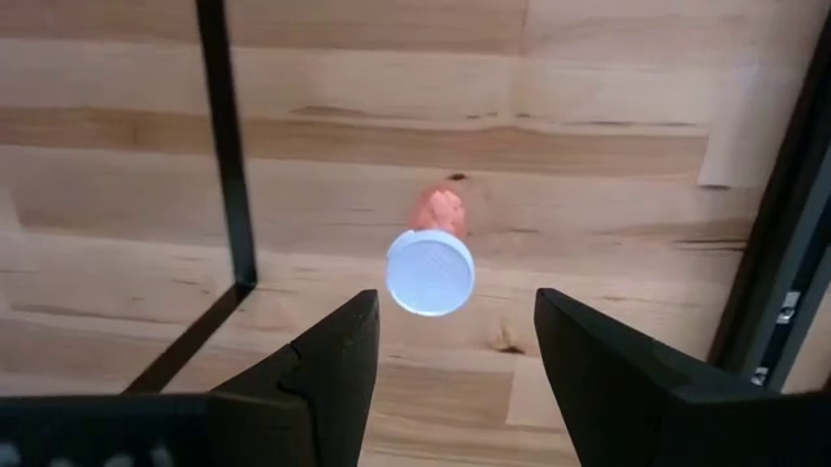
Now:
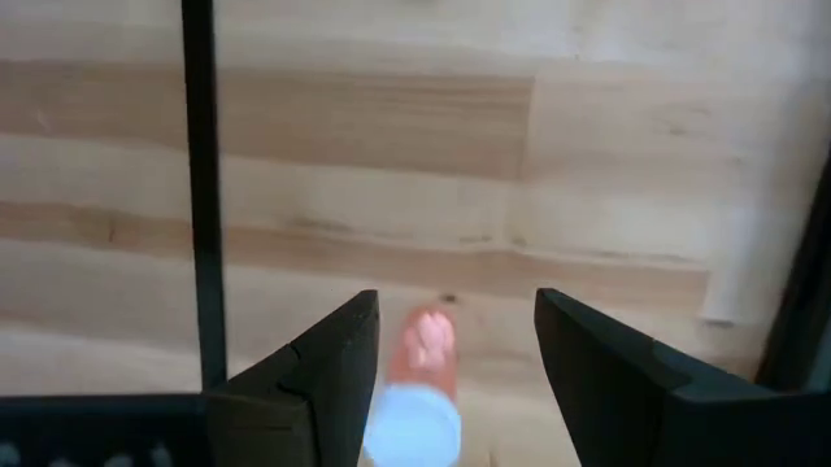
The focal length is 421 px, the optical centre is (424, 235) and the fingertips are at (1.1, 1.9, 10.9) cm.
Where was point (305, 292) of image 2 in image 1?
[323, 180]
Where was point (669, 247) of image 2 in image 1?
[668, 113]
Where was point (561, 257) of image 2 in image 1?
[564, 129]
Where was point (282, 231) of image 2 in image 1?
[296, 120]
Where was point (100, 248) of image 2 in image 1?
[125, 150]
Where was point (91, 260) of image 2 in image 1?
[118, 162]
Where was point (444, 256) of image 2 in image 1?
[452, 135]
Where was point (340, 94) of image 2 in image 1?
out of view
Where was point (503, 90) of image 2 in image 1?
out of view
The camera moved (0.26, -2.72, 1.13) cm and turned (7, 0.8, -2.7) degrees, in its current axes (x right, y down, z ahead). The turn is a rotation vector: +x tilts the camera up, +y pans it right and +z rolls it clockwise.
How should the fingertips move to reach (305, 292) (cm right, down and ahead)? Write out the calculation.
Same point in image 1: (323, 180)
Lens distortion: small
Without the rotation = (323, 180) rotated by (-7, -0.8, 2.7) degrees = (319, 227)
Parallax in y = 227 - 292 = -65 px
Pixels from centre = 227 - 235 = -8 px
Depth = (focal length * move down - pixels from centre * move ahead) / parallax = (421 * (-2.72) - (-8) * 1.13) / (-65) = (-1145.12 - (-9.04)) / (-65) = -1136.08 / (-65) = 17.5 cm
Right of the camera = (x - centre x) * depth / focal length = (305 - 424) * 17.5 / 421 = -4.9 cm
Down from the camera = (y - centre y) * depth / focal length = (292 - 235) * 17.5 / 421 = 2.4 cm
From the fingertips = (right, down, depth) - fingertips = (-4.9, 2.4, 17.5) - (1.1, 1.9, 10.9) = (-6.0, 0.5, 6.6) cm
Would closing now pinch that exact spot? no
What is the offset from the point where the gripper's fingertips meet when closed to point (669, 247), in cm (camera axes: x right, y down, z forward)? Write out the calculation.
Same point in image 1: (668, 113)
Lens distortion: small
Without the rotation = (668, 113) rotated by (-7, -0.8, 2.7) degrees = (658, 179)
Parallax in y = 179 - 247 = -68 px
Pixels from centre = 179 - 235 = -56 px
Depth = (focal length * move down - pixels from centre * move ahead) / parallax = (421 * (-2.72) - (-56) * 1.13) / (-68) = (-1145.12 - (-63.28)) / (-68) = -1081.84 / (-68) = 15.9 cm
Right of the camera = (x - centre x) * depth / focal length = (669 - 424) * 15.9 / 421 = 9.3 cm
Down from the camera = (y - centre y) * depth / focal length = (247 - 235) * 15.9 / 421 = 0.5 cm
From the fingertips = (right, down, depth) - fingertips = (9.3, 0.5, 15.9) - (1.1, 1.9, 10.9) = (8.2, -1.4, 5.0) cm
Would closing now pinch that exact spot? no
